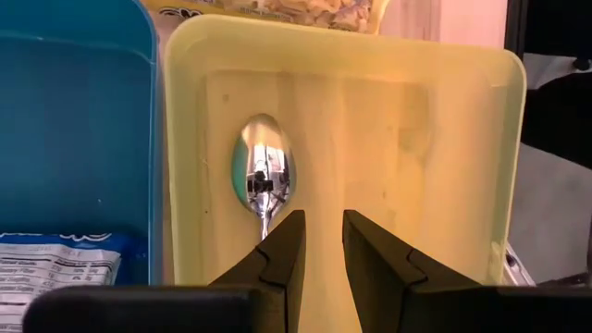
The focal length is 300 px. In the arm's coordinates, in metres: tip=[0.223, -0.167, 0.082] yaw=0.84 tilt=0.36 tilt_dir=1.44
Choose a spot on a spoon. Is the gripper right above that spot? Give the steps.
Spoon: pixel (264, 176)
Spot straight below the gripper: (279, 183)
Offset right in the picture ≈ -0.010 m
Offset up in the picture ≈ 0.005 m
Picture right, in the arm's axes = (cos(yaw), sin(yaw)) = (cos(0.84), sin(0.84)) = (0.667, 0.745)
Picture up, in the arm's axes = (-sin(yaw), cos(yaw)) = (-0.745, 0.667)
Move = offset right · picture right + offset up · picture up = -0.010 · (0.667, 0.745) + 0.005 · (-0.745, 0.667) = (-0.010, -0.004) m
Goal = tip + move = (0.223, -0.167) + (-0.010, -0.004) = (0.213, -0.171) m
Distance to move = √((-0.010)² + (-0.004)²) = 0.011 m
Lined up (within 0.02 m)? 0.011 < 0.02, so yes
